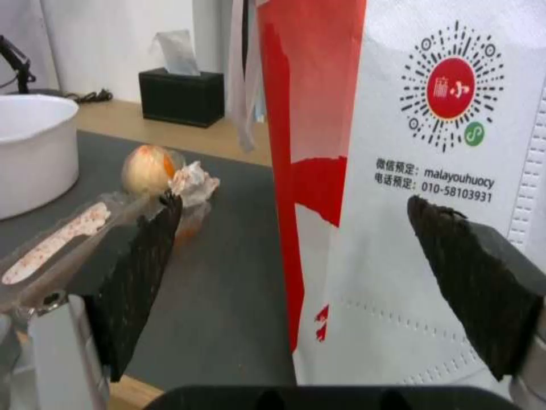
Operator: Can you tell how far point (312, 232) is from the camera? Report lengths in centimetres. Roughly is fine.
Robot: 18 centimetres.
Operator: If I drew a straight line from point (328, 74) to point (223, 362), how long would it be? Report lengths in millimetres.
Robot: 212 millimetres.
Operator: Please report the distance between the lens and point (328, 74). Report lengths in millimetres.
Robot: 156 millimetres.
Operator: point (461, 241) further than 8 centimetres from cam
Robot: Yes.
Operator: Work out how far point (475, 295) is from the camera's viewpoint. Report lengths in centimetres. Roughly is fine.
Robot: 9 centimetres.
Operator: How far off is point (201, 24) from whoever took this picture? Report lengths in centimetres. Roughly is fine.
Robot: 84 centimetres.
